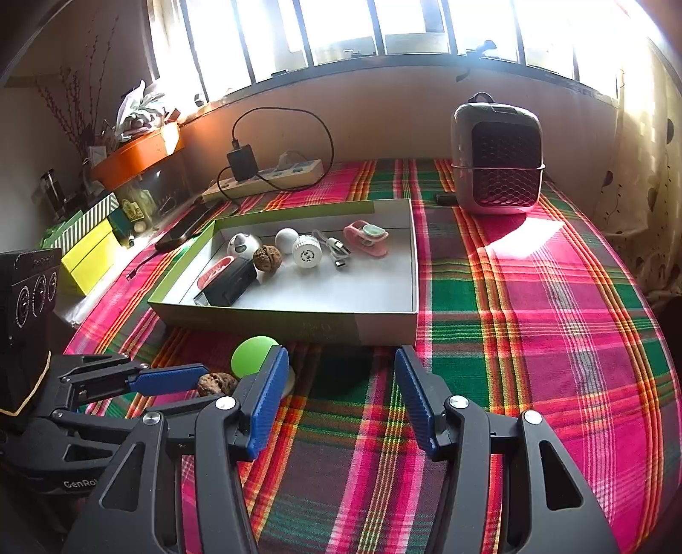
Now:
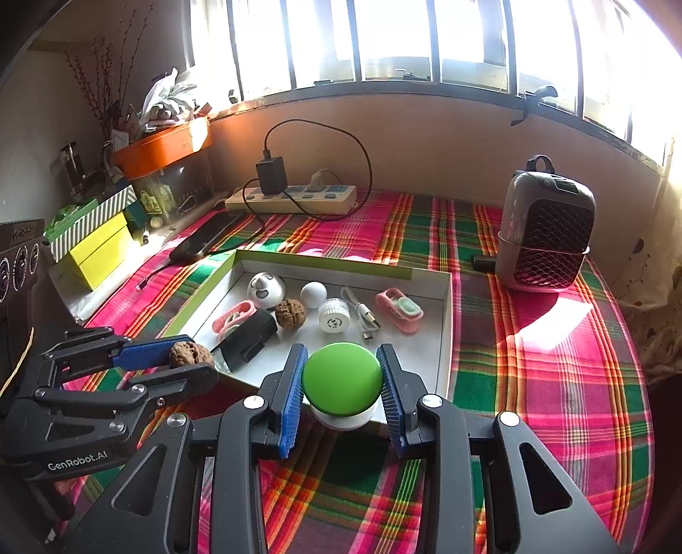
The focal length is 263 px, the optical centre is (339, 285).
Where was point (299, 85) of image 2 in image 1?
[258, 80]
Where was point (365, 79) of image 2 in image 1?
[317, 64]
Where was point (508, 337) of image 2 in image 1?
[479, 248]
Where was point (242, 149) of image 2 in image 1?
[212, 147]
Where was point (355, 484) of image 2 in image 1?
[344, 396]
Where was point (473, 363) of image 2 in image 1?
[446, 272]
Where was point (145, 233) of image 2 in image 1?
[130, 237]
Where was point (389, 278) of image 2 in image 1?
[354, 215]
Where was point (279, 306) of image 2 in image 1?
[256, 251]
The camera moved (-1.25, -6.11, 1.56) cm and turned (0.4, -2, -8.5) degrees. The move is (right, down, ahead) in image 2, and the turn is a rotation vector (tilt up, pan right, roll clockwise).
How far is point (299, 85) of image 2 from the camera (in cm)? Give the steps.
Match in image 1: (258, 80)
Lens distortion: too large to triangulate
Depth ≈ 41.4 cm
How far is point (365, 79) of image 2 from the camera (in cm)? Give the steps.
Match in image 1: (317, 64)
Lens distortion: too large to triangulate
Depth ≈ 37.1 cm
